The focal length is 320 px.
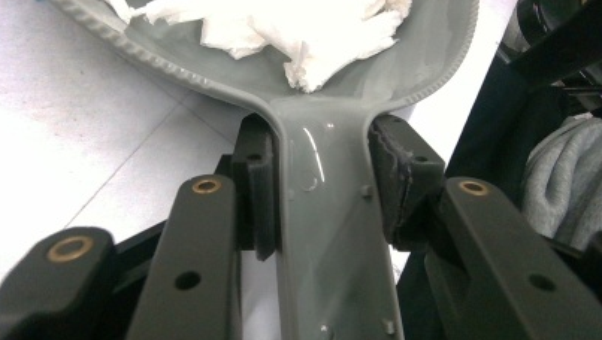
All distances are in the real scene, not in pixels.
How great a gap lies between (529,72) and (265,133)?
43.2 centimetres

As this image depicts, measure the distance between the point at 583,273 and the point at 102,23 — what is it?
117mm

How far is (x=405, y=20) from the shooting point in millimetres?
127

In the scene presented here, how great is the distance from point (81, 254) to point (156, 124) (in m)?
0.06

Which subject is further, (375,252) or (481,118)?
(481,118)

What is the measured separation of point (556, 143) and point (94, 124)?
1.055 feet

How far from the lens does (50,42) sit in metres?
0.09

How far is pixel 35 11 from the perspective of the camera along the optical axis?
3.61 inches

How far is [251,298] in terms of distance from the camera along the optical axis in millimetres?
101

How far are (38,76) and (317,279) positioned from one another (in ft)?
0.31

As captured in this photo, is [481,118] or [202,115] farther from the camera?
[481,118]

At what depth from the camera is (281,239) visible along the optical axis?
3.09 inches

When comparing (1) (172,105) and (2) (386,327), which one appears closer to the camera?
(2) (386,327)

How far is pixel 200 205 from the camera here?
0.223 feet

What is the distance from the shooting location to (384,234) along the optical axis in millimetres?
83

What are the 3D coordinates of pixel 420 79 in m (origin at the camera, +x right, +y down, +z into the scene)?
(0.043, -0.033, 0.117)

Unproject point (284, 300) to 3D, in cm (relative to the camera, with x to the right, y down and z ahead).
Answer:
(-0.4, 3.0, 7.5)

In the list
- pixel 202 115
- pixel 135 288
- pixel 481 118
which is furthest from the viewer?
pixel 481 118

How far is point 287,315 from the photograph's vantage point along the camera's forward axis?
73 millimetres

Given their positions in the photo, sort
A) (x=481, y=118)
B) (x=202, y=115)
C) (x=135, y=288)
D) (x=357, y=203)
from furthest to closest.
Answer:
(x=481, y=118), (x=202, y=115), (x=357, y=203), (x=135, y=288)

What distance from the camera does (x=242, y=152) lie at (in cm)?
8.1

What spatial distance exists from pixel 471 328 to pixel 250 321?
6.4 centimetres

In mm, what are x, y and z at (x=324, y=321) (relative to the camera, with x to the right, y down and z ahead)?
(5, 34, 72)
